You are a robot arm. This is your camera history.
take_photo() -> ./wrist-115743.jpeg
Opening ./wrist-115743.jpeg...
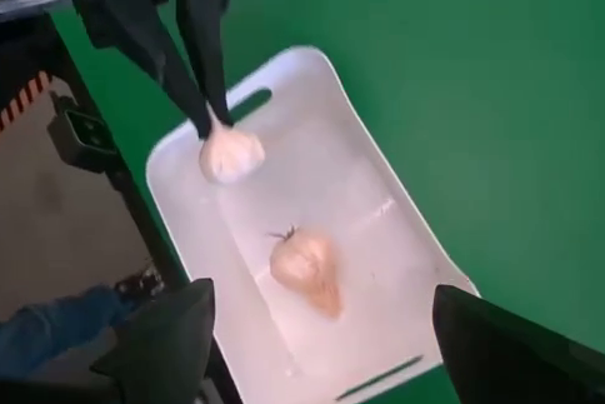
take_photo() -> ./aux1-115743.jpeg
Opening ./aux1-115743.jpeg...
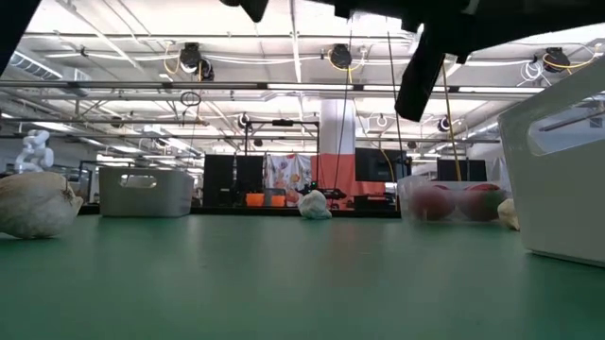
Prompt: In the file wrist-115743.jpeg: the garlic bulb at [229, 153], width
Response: around 2.8cm

